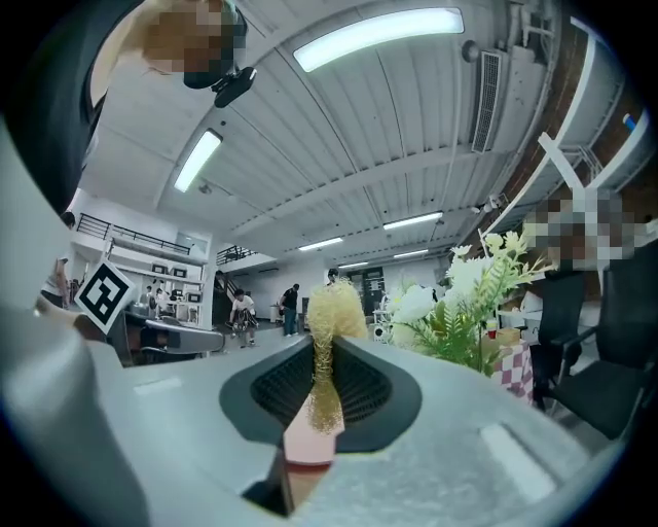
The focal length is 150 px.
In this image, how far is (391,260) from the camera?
16.320 ft

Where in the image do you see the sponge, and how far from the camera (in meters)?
(331, 309), 0.114 meters

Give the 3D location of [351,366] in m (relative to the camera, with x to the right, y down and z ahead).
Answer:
(0.015, 0.063, 0.078)

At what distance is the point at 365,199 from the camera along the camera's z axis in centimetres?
280.6

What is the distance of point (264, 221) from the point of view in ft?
10.04

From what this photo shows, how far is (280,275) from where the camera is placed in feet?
17.38

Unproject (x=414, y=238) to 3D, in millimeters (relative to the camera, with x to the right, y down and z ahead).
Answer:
(2843, -617, 4534)

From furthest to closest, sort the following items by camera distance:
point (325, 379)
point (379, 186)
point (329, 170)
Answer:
point (379, 186) → point (329, 170) → point (325, 379)

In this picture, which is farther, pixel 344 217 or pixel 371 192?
pixel 344 217

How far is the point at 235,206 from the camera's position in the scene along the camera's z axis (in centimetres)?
273.3

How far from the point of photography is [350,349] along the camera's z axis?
85 millimetres

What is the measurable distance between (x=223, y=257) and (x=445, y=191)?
678.3 cm

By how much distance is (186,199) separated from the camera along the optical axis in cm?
224.2

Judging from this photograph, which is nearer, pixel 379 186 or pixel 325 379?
pixel 325 379

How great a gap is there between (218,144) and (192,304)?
273.5 centimetres

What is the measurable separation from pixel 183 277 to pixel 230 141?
2436 millimetres

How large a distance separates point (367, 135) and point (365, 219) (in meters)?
2.09

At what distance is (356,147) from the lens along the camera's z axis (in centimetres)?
177.8
